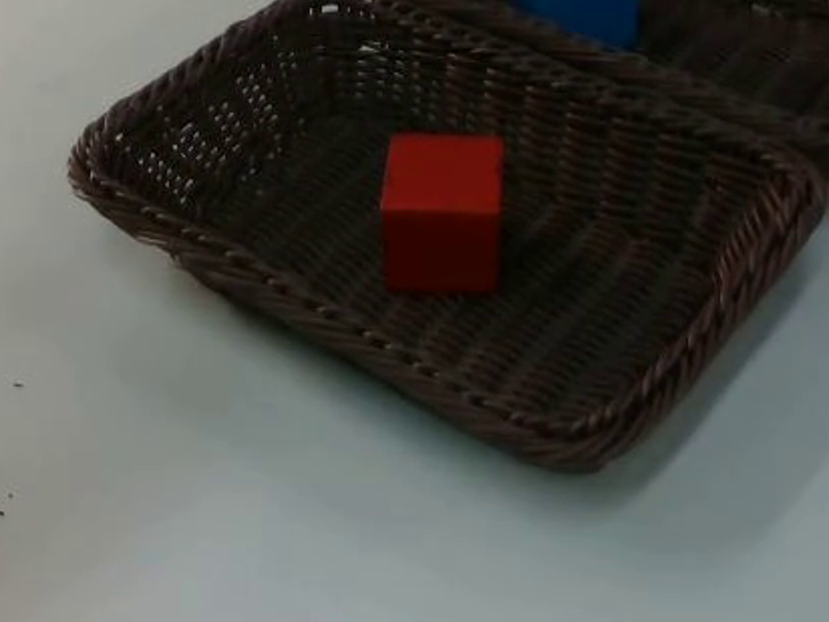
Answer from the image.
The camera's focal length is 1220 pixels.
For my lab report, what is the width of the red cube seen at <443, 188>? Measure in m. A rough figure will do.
0.05 metres.
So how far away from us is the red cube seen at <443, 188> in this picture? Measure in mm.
512 millimetres.
